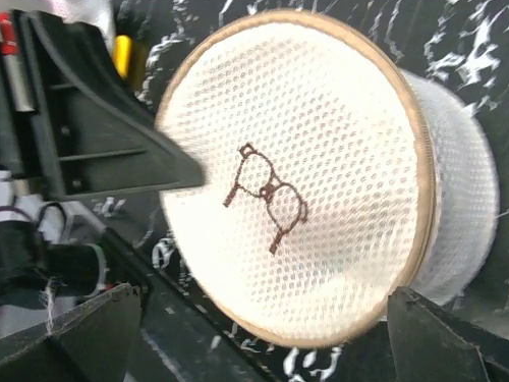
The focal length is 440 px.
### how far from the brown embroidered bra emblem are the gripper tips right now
around 3.6 inches

